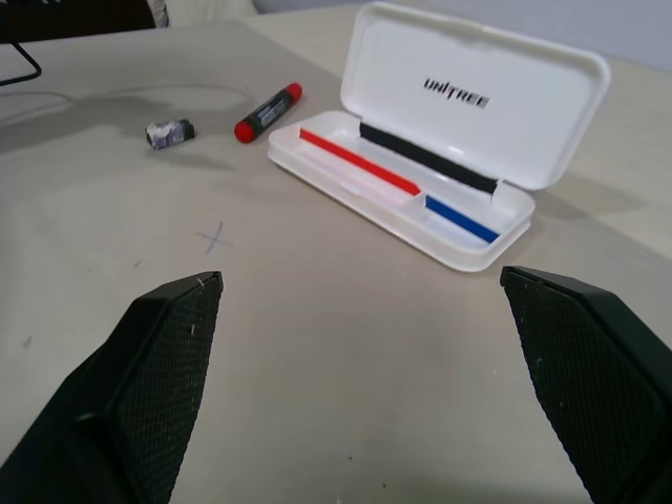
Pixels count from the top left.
(1) Does the spot at (232, 149) or the spot at (496, 232) sit farther from the camera?
[A] the spot at (496, 232)
[B] the spot at (232, 149)
Solution: B
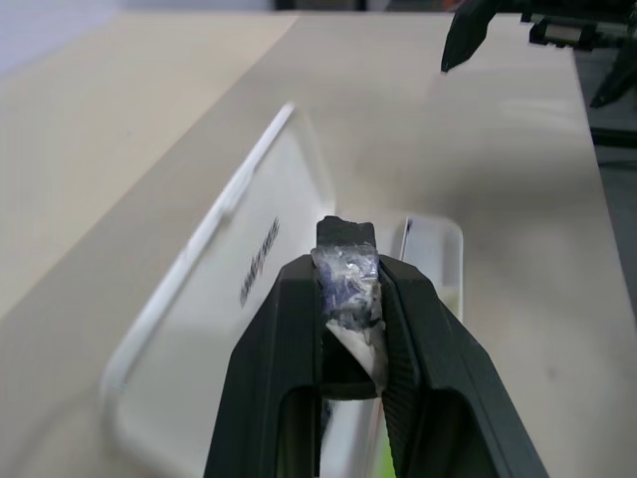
(2) Does the spot at (635, 314) or the spot at (483, 397) sit farther from the camera?
[A] the spot at (483, 397)
[B] the spot at (635, 314)
Solution: B
